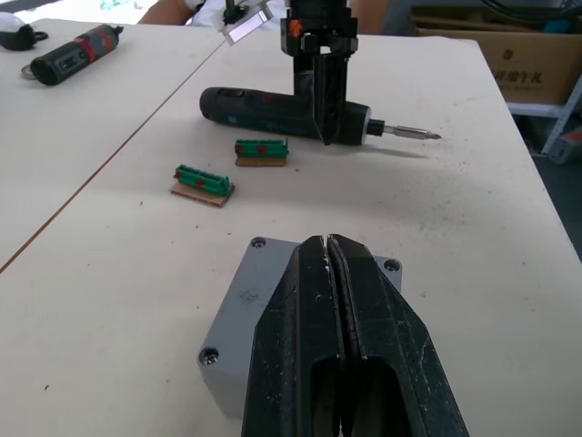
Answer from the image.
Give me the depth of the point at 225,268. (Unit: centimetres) 24.0 cm.
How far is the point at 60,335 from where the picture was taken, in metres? 0.205 m.
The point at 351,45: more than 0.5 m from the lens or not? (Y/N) N.
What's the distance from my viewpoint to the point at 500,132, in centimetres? 37.1 cm.
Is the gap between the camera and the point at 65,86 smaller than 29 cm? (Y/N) N.
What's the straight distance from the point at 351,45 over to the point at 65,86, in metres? 0.368 m.
